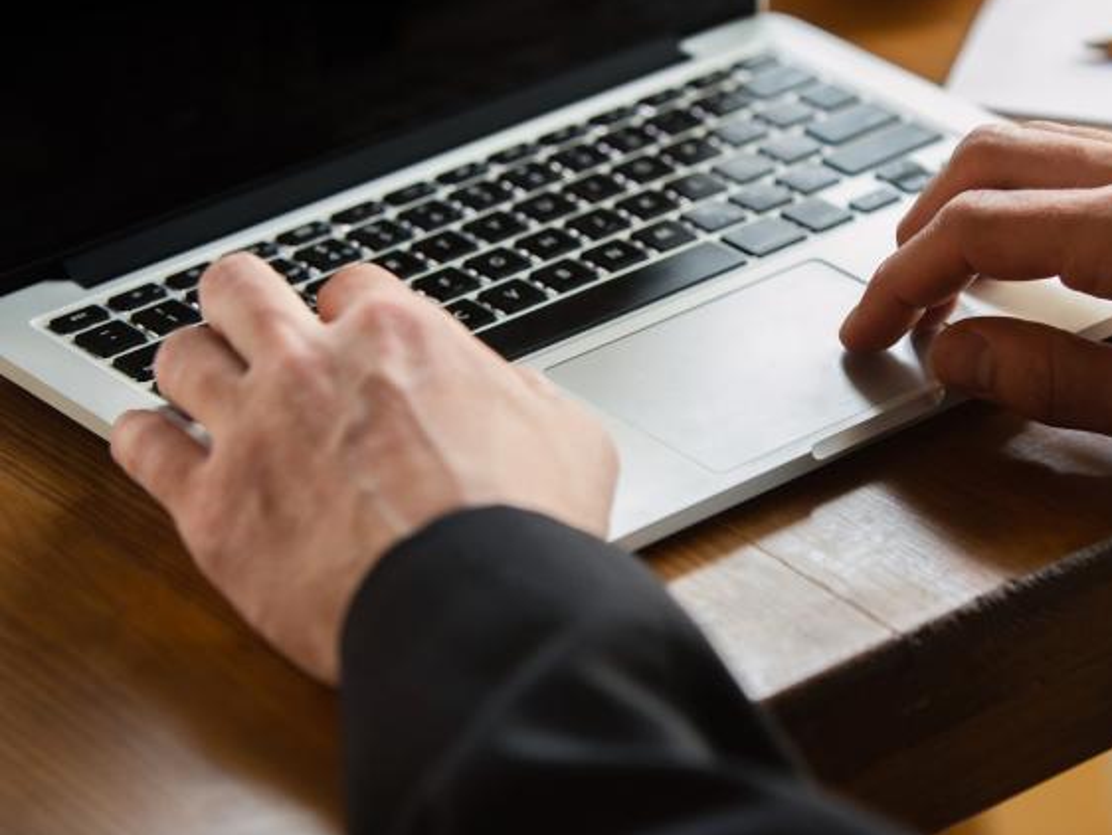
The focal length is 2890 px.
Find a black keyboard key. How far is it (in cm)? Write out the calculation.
Position in the image: (610, 299)
Edges: (489, 345), (733, 252)
Size in pixels = √((733 − 489)² + (345 − 252)²) = 261 px
Actual size ≈ 7.6 cm
Distance = focal length × actual size ÷ size in pixels = 2890 × 7.6 ÷ 261 = 84.2 cm
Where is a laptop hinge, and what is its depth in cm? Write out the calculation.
Position in the image: (359, 165)
Edges: (68, 272), (679, 46)
Size in pixels = √((679 − 68)² + (272 − 46)²) = 651 px
Actual size ≈ 20.4 cm
Distance = focal length × actual size ÷ size in pixels = 2890 × 20.4 ÷ 651 = 90.6 cm
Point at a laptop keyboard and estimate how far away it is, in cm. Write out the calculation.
Position in the image: (582, 214)
Edges: (60, 333), (938, 135)
Size in pixels = √((938 − 60)² + (333 − 135)²) = 900 px
Actual size ≈ 27.7 cm
Distance = focal length × actual size ÷ size in pixels = 2890 × 27.7 ÷ 900 = 88.9 cm
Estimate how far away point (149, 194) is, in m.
0.879
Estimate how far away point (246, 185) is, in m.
0.900
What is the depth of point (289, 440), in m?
0.730
